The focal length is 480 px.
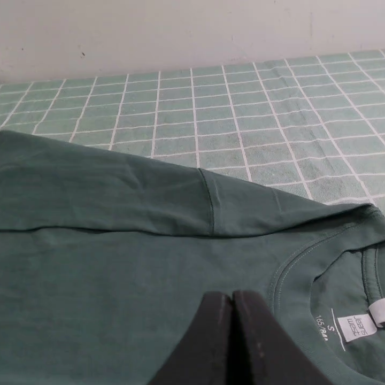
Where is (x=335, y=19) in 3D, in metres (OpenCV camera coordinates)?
(0.211, -0.256, 0.713)

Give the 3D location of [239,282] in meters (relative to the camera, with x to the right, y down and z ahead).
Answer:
(0.034, 0.065, 0.345)

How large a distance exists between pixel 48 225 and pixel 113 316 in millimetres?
125

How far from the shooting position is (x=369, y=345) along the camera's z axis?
0.285 m

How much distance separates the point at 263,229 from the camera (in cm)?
38.9

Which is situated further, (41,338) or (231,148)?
(231,148)

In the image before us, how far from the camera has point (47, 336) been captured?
0.321 metres

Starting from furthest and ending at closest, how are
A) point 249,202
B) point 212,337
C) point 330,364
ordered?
point 249,202 → point 330,364 → point 212,337

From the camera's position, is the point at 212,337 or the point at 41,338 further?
the point at 41,338

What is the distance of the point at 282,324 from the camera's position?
30.6 centimetres

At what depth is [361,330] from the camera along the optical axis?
0.296m

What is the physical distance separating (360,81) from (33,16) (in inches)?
18.51

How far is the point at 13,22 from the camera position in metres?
0.725

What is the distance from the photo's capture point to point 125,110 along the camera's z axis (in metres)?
0.632

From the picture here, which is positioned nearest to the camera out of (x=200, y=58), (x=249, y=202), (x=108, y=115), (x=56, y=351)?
(x=56, y=351)

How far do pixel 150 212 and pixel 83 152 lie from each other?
0.397ft

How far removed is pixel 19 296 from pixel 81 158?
174 mm

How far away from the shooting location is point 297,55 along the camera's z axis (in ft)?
2.442

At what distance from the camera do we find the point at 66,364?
0.301 meters

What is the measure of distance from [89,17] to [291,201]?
46.6 centimetres

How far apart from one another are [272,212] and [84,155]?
20.4 cm

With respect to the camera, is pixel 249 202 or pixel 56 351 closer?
pixel 56 351

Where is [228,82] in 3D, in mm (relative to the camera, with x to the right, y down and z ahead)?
(51, -155, 681)
